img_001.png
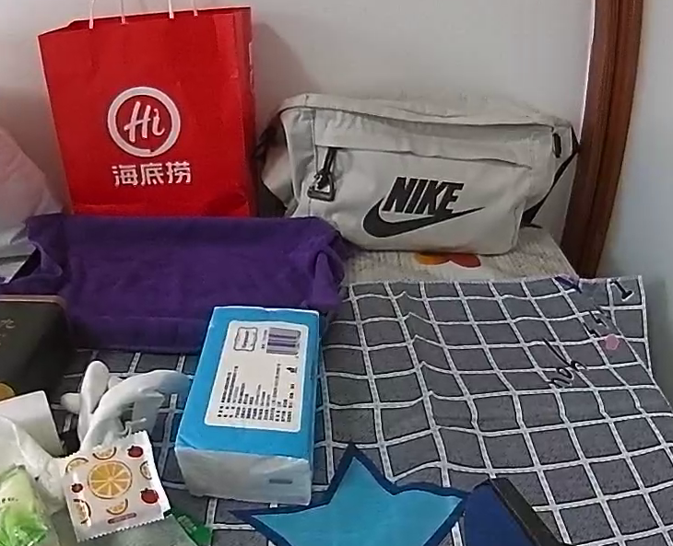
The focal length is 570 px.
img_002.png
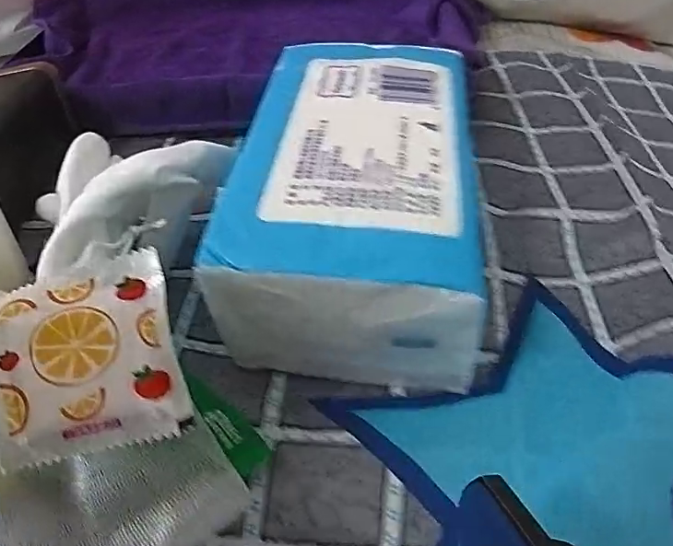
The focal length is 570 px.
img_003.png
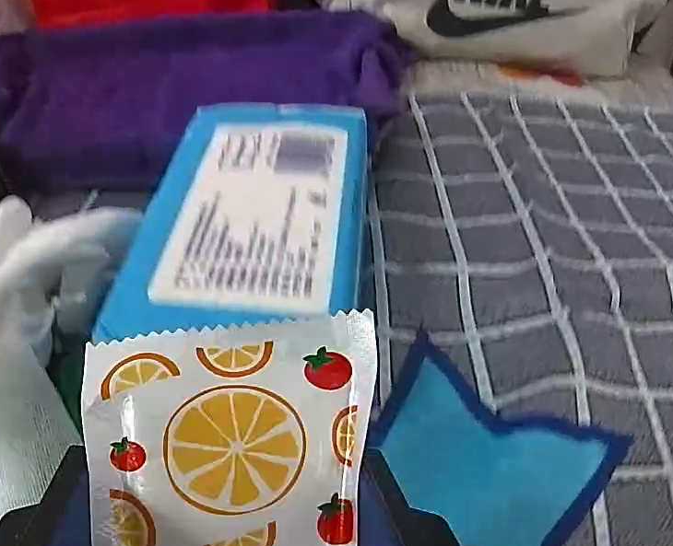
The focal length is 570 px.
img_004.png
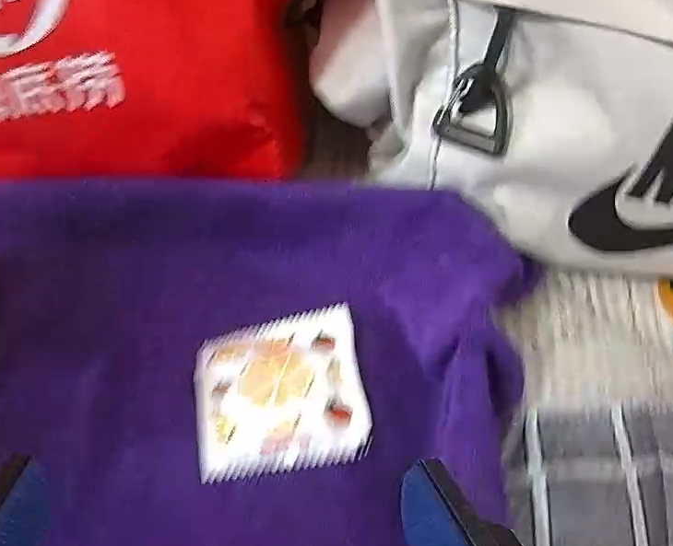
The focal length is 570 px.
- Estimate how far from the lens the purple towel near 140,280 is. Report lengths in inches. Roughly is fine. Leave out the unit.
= 10
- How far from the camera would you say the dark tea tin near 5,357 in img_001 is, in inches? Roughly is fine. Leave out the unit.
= 15
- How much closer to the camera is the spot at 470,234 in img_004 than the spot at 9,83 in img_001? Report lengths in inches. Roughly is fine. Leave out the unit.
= 17
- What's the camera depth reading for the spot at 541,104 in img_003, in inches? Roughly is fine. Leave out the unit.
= 16
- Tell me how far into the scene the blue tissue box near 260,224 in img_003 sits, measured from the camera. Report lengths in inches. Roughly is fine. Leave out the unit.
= 9
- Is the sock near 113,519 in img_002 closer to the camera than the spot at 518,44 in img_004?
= Yes.
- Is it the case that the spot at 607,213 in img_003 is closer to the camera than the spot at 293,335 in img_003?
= No.
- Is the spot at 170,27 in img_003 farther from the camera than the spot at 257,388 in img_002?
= Yes.
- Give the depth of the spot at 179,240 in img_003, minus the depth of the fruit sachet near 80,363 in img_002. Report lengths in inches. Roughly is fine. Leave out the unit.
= 2
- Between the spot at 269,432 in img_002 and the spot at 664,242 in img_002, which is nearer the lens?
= spot at 269,432 in img_002
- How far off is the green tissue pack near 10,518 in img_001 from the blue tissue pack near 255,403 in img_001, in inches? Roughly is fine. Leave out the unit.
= 7
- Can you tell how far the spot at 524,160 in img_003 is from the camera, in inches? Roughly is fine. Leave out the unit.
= 14
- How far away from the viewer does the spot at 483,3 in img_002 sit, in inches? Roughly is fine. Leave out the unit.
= 17
